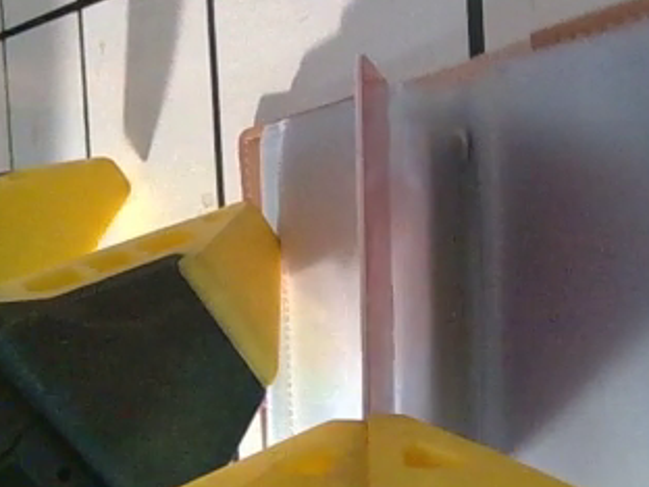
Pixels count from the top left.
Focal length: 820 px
Point (550, 1) to point (32, 352), how far in centimetres? Return JSON.
Answer:
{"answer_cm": 10.7}
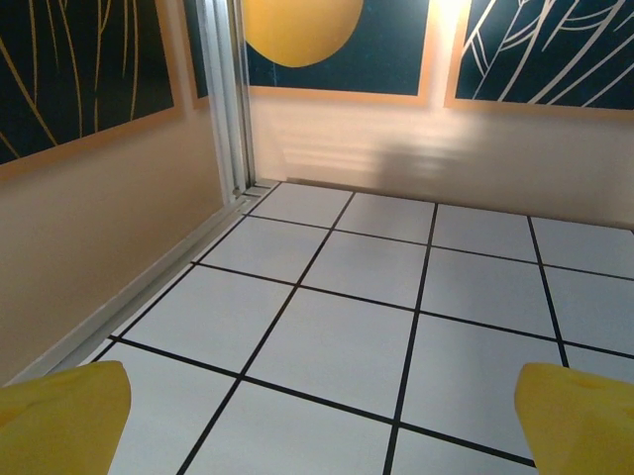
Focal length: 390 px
Point (369, 57) to point (486, 396), how far in centimetres? Return JSON.
Answer:
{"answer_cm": 37.3}
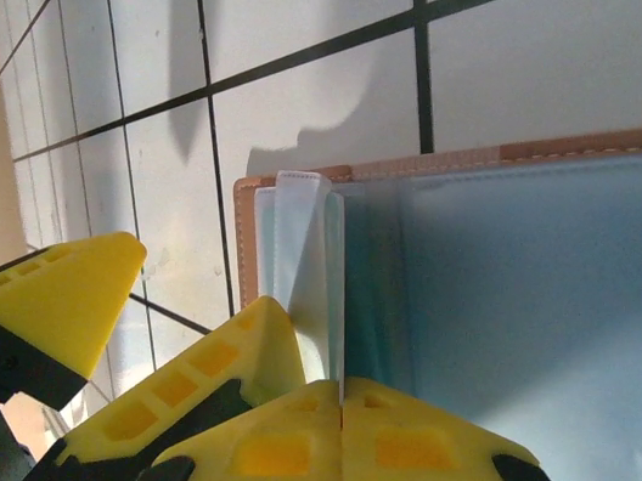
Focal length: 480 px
Point (585, 355) to point (16, 74), how far in centimetres? Return JSON.
Answer:
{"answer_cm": 55.7}
